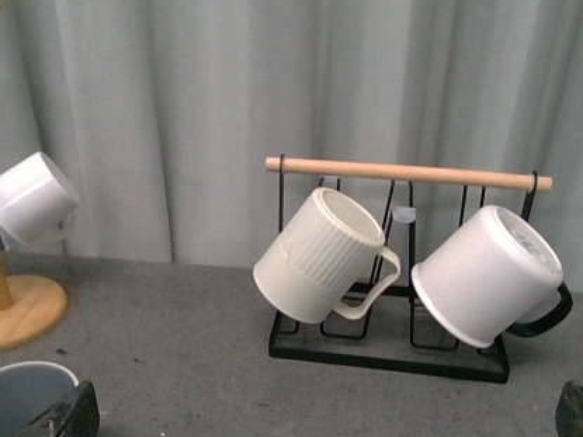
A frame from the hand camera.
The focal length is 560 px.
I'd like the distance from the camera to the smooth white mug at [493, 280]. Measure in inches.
17.3 in
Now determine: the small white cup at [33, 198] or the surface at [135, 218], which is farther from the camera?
the surface at [135, 218]
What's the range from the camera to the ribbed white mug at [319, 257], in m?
0.465 m
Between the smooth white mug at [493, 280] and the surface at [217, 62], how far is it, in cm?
34.3 cm
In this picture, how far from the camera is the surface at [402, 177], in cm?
50.6 cm
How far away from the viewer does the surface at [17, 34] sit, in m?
0.597 m
